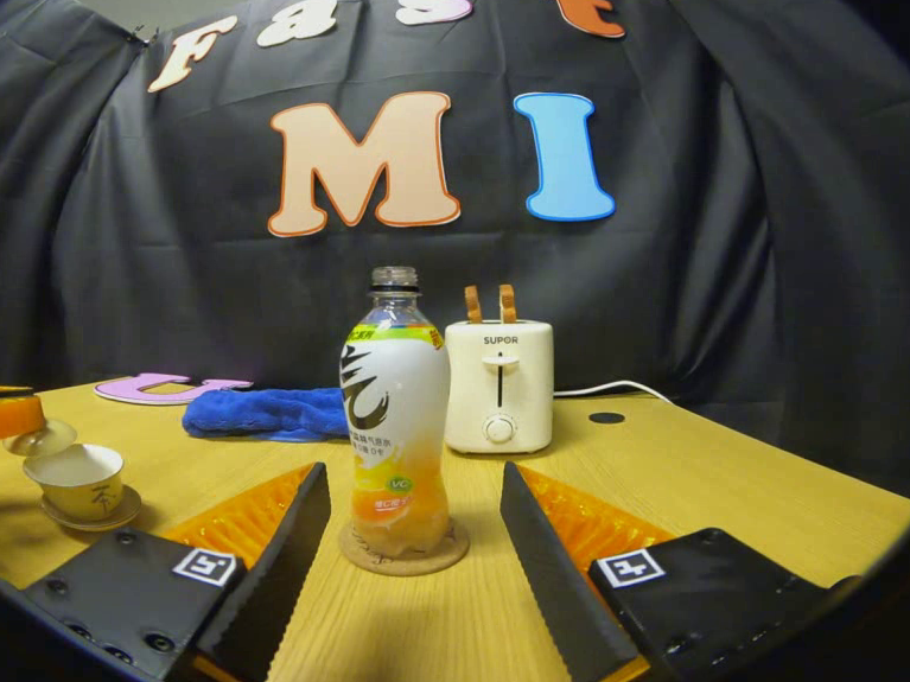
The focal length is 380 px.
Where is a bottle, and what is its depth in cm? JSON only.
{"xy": [395, 367], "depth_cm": 19.7}
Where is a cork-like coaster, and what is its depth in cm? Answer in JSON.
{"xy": [417, 562], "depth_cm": 20.3}
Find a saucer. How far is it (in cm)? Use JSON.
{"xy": [132, 503], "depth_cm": 19.7}
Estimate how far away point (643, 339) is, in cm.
63.0
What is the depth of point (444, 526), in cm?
21.2
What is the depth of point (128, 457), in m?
0.32
